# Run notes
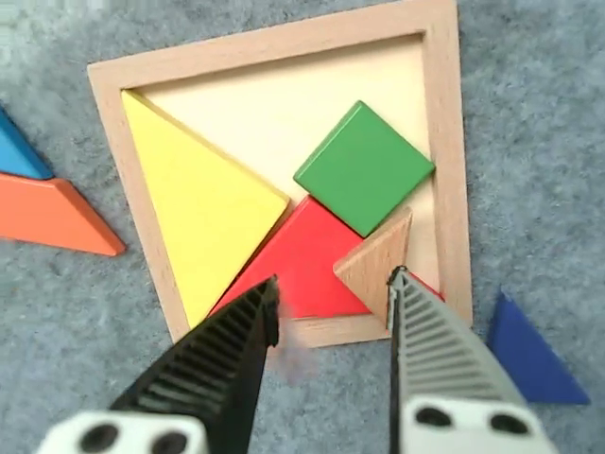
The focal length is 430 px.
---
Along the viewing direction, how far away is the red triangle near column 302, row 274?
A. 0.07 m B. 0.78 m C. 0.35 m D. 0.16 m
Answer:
D
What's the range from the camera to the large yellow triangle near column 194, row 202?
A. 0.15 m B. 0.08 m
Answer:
A
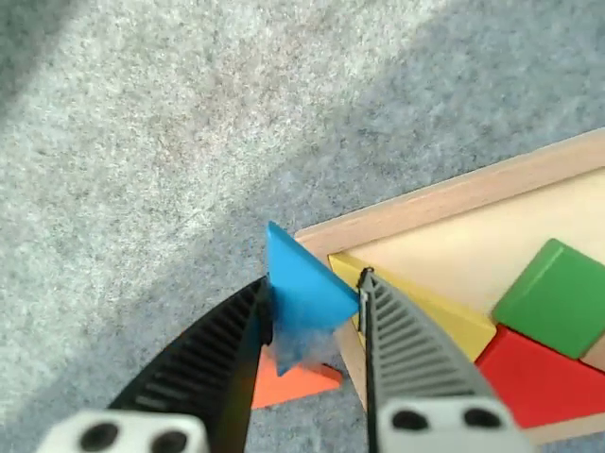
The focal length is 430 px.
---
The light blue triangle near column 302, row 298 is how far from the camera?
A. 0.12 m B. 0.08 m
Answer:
A
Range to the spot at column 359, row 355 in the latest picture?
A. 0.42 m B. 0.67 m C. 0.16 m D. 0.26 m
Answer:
C
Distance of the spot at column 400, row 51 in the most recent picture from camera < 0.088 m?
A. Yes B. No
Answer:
B
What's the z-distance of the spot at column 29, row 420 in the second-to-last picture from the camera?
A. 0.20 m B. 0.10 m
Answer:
A
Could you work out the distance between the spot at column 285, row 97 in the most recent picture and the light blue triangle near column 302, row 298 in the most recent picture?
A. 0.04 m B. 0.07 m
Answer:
B
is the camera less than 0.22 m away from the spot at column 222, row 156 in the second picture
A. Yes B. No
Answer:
A
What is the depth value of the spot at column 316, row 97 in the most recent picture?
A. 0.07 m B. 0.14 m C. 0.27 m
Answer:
B
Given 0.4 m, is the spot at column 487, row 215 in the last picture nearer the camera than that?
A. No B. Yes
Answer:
B
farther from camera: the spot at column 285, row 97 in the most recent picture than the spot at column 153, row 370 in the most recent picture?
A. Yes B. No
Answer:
A
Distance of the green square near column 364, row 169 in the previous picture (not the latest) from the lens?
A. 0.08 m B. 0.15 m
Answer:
B
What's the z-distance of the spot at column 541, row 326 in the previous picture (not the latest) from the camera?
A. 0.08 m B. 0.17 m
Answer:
B
